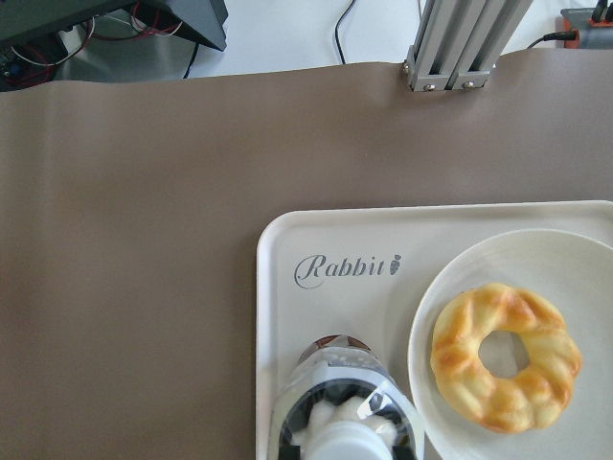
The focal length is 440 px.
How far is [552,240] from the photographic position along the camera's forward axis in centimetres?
33.4

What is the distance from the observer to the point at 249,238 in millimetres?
374

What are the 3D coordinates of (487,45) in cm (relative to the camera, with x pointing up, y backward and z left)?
(13.7, -33.2, -13.4)

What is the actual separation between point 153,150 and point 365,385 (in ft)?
0.990

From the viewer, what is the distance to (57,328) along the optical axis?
36.9cm

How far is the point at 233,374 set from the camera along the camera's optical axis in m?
0.353

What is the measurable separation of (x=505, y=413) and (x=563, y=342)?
0.065 meters

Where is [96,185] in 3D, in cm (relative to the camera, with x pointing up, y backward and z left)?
(3.8, -39.2, 18.7)

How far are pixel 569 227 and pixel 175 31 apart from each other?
44.8cm

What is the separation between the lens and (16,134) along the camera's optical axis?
16.02 inches

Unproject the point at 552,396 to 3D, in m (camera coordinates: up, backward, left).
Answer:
(-0.116, -0.306, -0.170)

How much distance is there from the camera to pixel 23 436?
35.3 centimetres

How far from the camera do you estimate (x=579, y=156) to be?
368 millimetres

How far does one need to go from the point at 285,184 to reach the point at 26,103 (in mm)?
258

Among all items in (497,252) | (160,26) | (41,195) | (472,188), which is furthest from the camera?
(160,26)

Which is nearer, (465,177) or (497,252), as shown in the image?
(497,252)

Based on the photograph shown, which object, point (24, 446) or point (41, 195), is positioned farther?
point (41, 195)

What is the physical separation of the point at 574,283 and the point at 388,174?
0.545 feet

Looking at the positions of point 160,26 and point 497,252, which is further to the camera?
point 160,26

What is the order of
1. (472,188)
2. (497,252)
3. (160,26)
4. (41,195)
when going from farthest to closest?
(160,26) > (41,195) > (472,188) > (497,252)

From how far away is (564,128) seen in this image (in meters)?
0.373

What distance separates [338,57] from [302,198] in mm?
226

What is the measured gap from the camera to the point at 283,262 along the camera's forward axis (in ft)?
1.203
